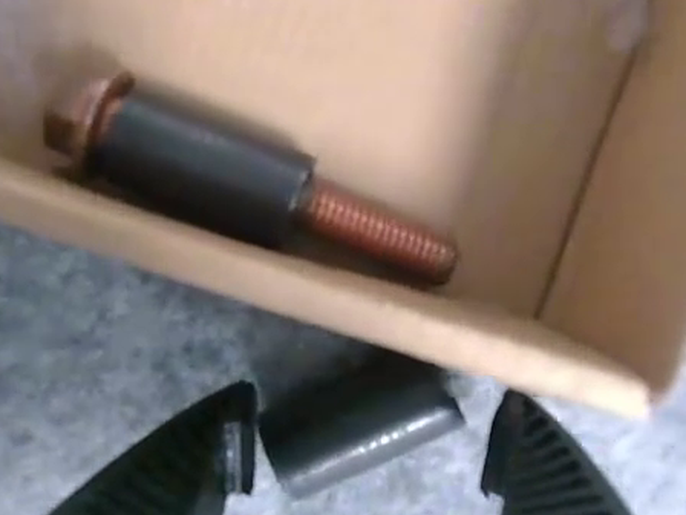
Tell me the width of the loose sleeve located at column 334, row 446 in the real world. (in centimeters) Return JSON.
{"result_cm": 1.9}
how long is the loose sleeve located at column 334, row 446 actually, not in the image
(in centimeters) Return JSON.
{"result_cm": 3.6}
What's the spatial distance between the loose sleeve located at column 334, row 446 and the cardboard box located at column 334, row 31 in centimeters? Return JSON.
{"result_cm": 7.8}
